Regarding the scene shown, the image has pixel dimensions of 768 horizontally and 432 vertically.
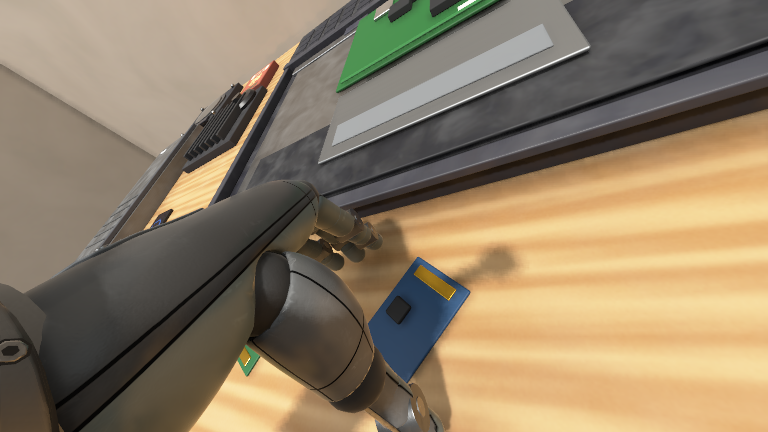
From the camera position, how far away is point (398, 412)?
118 mm

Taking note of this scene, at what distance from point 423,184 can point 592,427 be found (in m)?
0.175

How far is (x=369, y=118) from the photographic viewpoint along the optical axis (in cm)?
32.0

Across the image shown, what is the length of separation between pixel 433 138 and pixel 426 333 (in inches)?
6.57

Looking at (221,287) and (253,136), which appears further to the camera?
(253,136)

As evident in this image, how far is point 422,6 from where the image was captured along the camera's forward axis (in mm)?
419

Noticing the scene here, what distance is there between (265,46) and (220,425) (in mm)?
1292

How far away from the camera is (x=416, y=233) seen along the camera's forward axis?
0.248m

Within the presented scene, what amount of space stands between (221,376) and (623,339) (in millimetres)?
181

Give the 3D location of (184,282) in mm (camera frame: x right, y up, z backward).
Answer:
(-44, -15, -60)

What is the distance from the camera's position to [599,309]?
151 mm

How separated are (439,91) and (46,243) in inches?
78.41

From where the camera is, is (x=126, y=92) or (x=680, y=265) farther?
(x=126, y=92)

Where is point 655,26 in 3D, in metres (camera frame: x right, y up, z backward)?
(0.188, 0.131, -0.187)

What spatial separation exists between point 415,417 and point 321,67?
2.021 ft

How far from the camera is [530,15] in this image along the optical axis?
0.261 m

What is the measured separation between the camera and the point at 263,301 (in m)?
0.078

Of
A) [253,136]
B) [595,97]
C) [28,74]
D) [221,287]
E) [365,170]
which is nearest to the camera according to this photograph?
[221,287]

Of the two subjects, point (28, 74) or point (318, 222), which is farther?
point (28, 74)

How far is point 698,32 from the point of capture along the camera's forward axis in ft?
0.552

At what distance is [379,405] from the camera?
11.2 cm

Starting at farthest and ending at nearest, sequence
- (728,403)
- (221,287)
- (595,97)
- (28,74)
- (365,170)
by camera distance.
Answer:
(28,74)
(365,170)
(595,97)
(728,403)
(221,287)

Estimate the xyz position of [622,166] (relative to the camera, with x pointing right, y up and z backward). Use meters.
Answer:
(0.163, 0.034, -0.184)
